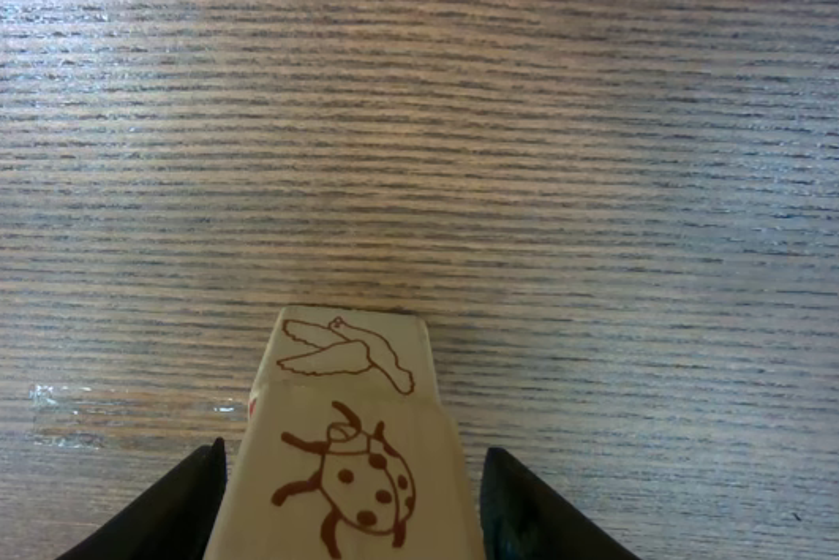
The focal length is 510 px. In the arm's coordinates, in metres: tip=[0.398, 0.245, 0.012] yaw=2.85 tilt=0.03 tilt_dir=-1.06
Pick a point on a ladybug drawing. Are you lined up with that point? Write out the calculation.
Ladybug drawing: pixel (362, 480)
Spot straight below the gripper: (354, 401)
Offset right in the picture ≈ 0.003 m
Offset up in the picture ≈ 0.023 m, after correcting for the viewing angle (in raw pixels, the point is below the landing spot)
Picture right, in the arm's axes = (cos(yaw), sin(yaw)) = (cos(2.85), sin(2.85)) = (-0.958, 0.287)
Picture up, in the arm's axes = (-sin(yaw), cos(yaw)) = (-0.287, -0.958)
Move = offset right × picture right + offset up × picture up = 0.003 × (-0.958, 0.287) + 0.023 × (-0.287, -0.958) = (-0.009, -0.021) m
Goal = tip + move = (0.398, 0.245) + (-0.009, -0.021) = (0.389, 0.224) m
Length of the move = √((-0.009)² + (-0.021)²) = 0.023 m
Lined up (within 0.02 m)? 0.023 ≥ 0.02, so no
